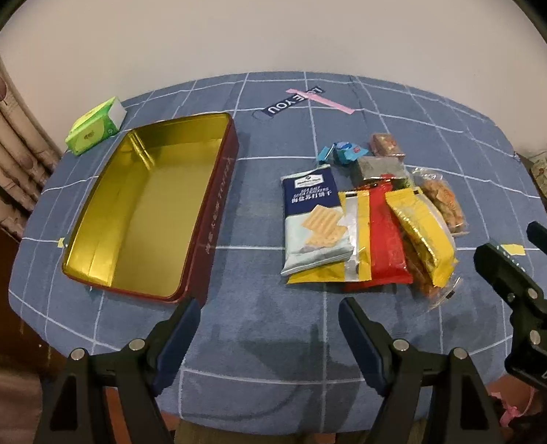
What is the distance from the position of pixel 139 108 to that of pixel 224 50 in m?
0.234

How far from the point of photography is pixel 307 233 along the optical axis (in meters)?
0.184

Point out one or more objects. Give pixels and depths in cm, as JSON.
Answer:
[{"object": "red pack", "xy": [384, 237], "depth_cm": 18.6}, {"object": "blue cracker pack", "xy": [314, 219], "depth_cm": 19.2}, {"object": "green tissue pack", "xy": [96, 131], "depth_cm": 33.8}, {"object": "open red tin", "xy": [214, 219], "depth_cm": 21.2}]

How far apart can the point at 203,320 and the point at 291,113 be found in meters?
0.315

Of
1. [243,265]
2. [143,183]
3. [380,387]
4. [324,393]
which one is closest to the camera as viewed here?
[380,387]

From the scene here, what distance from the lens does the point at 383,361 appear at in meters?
0.061

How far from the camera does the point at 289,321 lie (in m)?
0.180

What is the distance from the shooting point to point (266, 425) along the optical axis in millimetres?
129

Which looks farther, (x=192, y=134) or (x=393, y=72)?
(x=393, y=72)

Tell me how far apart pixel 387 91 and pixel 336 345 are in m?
0.481

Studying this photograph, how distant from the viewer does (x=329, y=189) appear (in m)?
0.209

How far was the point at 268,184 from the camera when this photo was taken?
0.259 meters

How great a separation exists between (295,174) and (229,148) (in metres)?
0.083

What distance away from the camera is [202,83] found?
426mm

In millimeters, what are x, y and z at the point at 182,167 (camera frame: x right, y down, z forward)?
(-124, -76, 283)

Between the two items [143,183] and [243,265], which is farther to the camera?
[143,183]

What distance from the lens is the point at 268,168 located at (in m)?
0.272

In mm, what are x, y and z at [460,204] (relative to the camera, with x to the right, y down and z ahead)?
(258, -29, 231)
